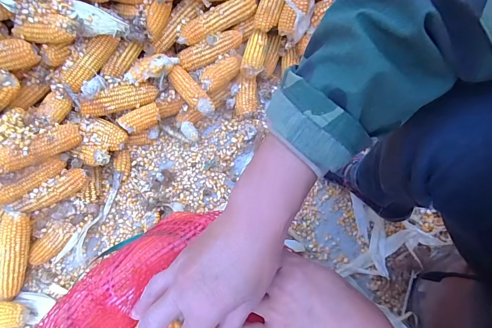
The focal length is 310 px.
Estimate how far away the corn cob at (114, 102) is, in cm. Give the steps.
Opposite edges: (80, 107), (158, 89)
Actual span: about 16.5 cm
Apparent span = sqrt((158 - 80)^2 + (107 - 89)^2) = 80 px
Depth = focal length * actual span / apparent span = 310 * 16.5 / 80 = 63.9 cm
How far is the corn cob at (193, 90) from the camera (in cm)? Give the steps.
Opposite edges: (171, 69), (210, 114)
Actual span: about 12.7 cm
Apparent span = sqrt((210 - 171)^2 + (114 - 69)^2) = 60 px
Depth = focal length * actual span / apparent span = 310 * 12.7 / 60 = 65.6 cm
